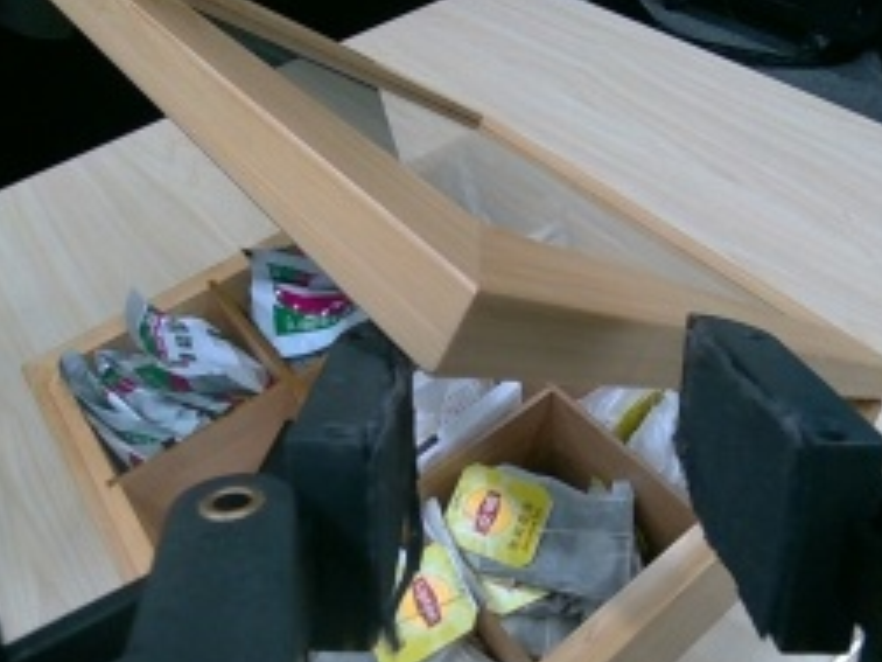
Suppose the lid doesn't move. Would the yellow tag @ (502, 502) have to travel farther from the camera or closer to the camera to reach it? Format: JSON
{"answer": "closer"}
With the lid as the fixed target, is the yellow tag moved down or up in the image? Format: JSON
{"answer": "up"}
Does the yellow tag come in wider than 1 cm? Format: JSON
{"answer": true}
